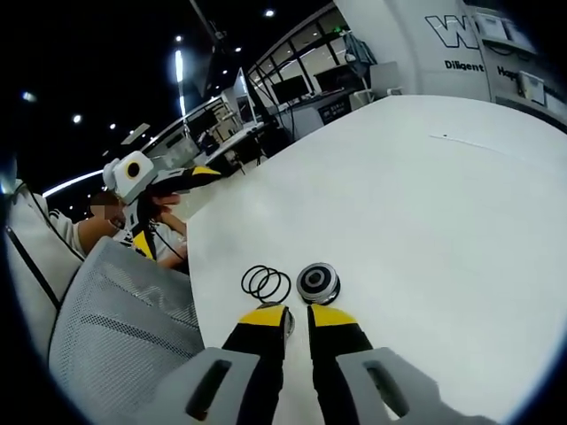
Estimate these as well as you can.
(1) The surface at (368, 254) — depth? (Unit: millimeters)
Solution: 191
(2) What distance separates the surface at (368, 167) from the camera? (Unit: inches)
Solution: 12.6
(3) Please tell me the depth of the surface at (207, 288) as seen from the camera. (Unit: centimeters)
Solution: 25.8
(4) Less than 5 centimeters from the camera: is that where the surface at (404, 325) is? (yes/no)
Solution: No
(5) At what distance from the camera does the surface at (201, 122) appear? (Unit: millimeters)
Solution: 2920
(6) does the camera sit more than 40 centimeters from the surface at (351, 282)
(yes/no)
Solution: No
